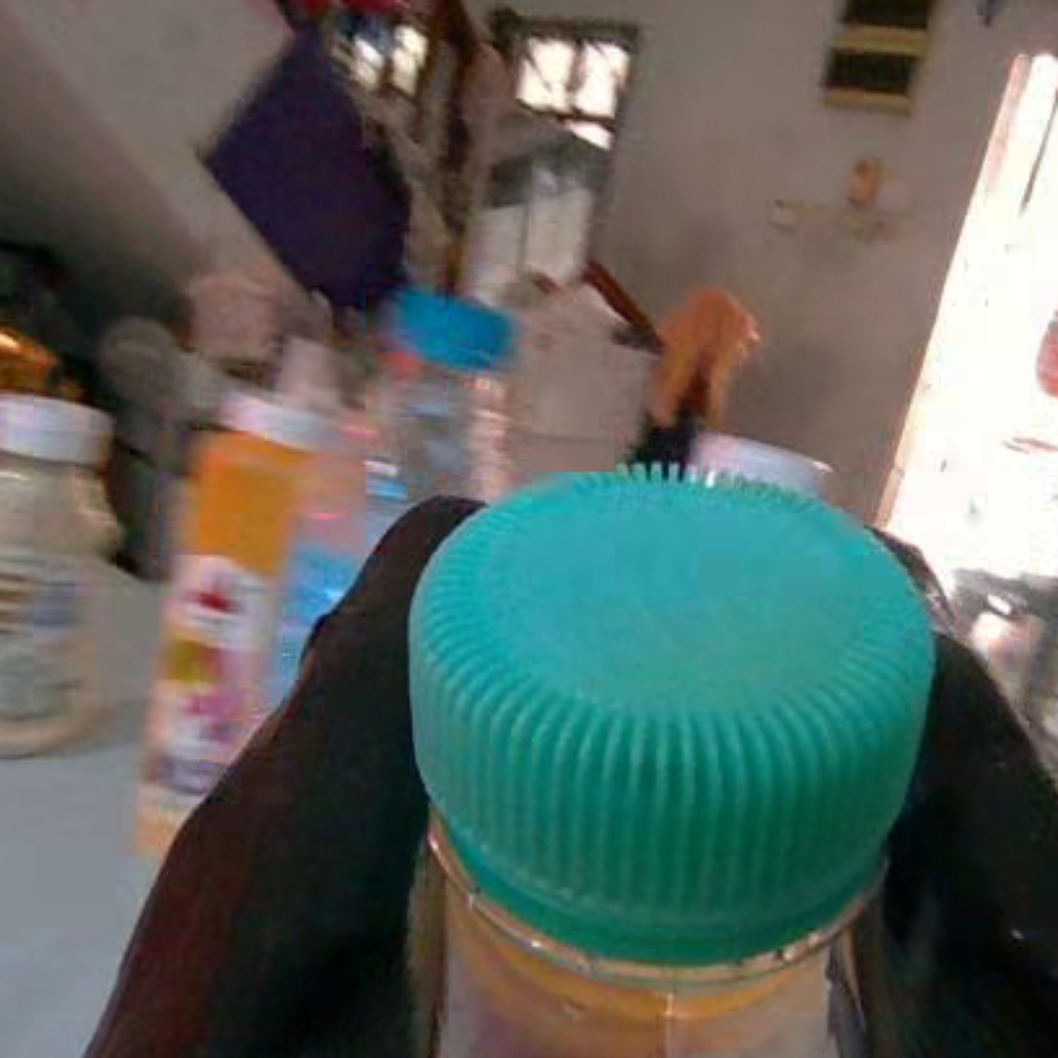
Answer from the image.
Q: Would a negative result for the width of the ribbed teal cap at [672, 672] minus the width of the bottle at [9, 685] indicate a calculation mistake?
A: no
Q: To make the bottle at [9, 685] bump the ribbed teal cap at [672, 672] by a sideways shove, should the shove go leftward or rightward, as the camera sees it?
A: rightward
Q: Suppose a robot labels objects in order along a horizontal pass, and the bottle at [9, 685] gets a later label than the ribbed teal cap at [672, 672]. Did it start at the right or left?
A: right
Q: If held right in front of the wrist camera, which would block less of the view, the bottle at [9, 685] or the ribbed teal cap at [672, 672]?
A: the ribbed teal cap
